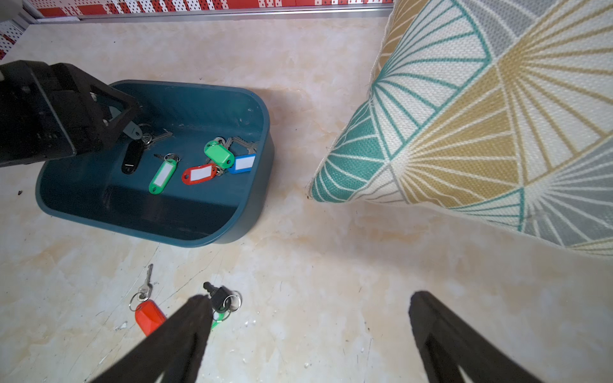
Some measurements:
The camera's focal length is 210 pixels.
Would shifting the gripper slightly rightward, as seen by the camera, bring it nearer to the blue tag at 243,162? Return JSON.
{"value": "no"}

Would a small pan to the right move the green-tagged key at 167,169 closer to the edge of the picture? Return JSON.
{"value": "yes"}

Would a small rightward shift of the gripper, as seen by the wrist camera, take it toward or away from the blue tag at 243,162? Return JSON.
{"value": "away from"}

